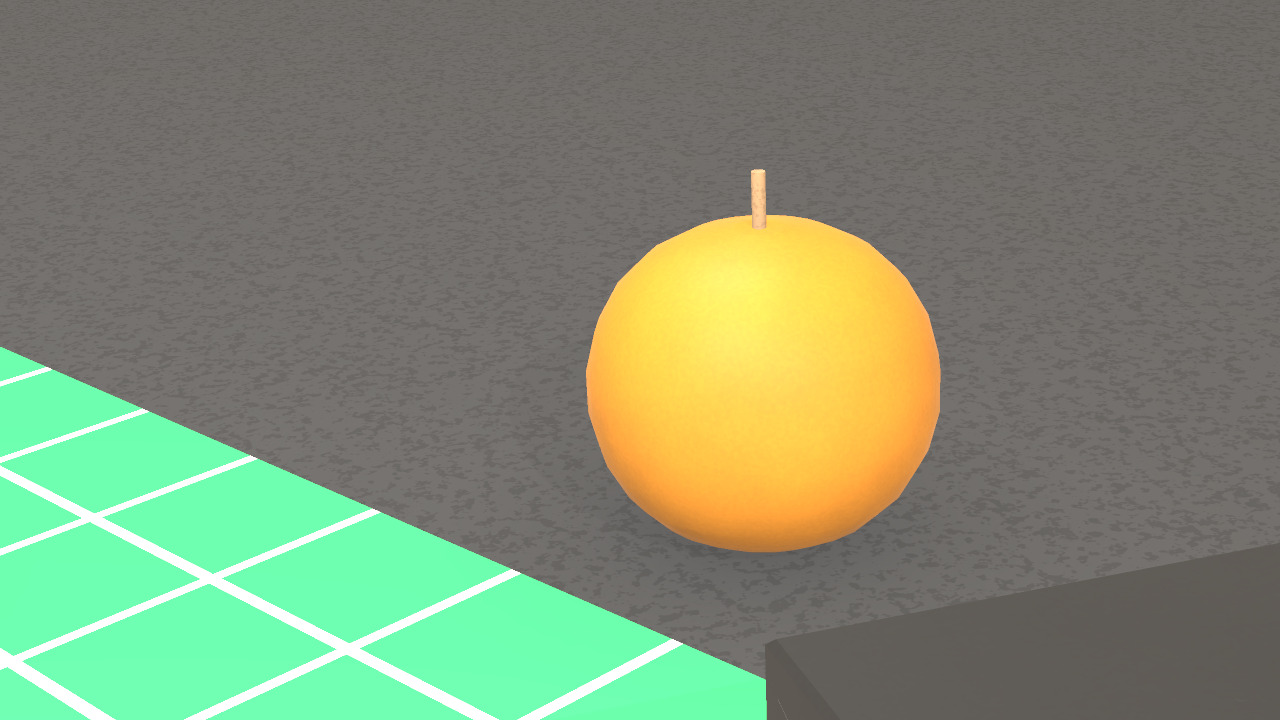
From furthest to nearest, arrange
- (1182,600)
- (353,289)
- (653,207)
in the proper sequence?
(653,207), (353,289), (1182,600)

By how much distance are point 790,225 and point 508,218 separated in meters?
0.22

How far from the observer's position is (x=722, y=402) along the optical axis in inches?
13.89

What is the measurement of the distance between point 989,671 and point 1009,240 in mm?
372

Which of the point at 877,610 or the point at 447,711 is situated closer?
the point at 447,711

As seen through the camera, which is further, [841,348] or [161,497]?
[161,497]

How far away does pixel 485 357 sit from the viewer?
485mm

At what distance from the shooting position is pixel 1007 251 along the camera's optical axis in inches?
21.27

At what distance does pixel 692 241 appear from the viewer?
1.220 feet

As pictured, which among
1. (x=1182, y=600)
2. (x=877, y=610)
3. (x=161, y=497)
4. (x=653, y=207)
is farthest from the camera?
(x=653, y=207)

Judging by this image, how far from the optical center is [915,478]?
0.41 metres

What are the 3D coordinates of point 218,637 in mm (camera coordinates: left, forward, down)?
(72, 362, 47)

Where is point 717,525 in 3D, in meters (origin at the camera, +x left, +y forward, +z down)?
(-0.013, 0.365, 0.028)

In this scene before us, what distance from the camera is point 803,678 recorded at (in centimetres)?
18.7

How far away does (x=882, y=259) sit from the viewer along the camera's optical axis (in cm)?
37.4

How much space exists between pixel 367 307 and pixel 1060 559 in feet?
0.68

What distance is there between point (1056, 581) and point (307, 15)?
0.56 metres

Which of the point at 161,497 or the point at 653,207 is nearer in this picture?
the point at 161,497

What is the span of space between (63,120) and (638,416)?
0.41 meters

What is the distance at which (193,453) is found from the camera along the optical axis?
43.8 centimetres

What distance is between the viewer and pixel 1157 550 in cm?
37.9

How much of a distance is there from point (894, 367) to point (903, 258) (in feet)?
0.60

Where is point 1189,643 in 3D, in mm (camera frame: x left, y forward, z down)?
(-49, 190, 25)
